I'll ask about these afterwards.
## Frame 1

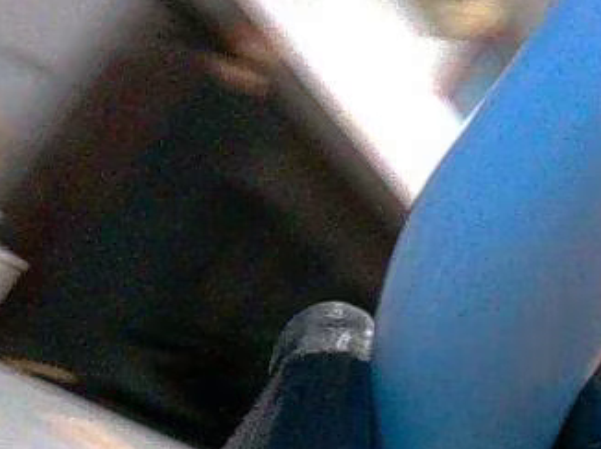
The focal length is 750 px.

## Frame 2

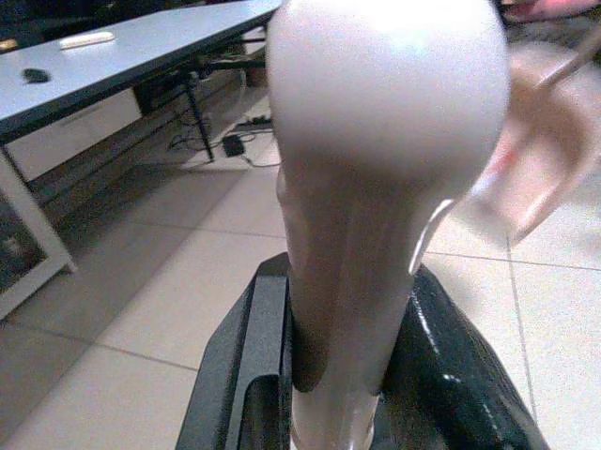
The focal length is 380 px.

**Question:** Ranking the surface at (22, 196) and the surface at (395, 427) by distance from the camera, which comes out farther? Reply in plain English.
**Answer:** The surface at (22, 196) is deeper.

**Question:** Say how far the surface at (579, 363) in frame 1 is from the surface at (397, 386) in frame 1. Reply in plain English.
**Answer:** The distance is about 1.7 cm.

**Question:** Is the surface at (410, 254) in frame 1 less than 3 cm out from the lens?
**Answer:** No.

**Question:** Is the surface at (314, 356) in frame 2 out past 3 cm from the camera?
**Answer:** Yes.

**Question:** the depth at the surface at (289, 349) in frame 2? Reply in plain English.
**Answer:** It's about 6.3 cm away.

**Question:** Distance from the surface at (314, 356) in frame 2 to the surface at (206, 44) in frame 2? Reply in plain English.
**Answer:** The distance is about 84.9 cm.

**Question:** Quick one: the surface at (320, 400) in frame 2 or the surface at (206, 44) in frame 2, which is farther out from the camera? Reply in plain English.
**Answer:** The surface at (206, 44) in frame 2, it's more distant.

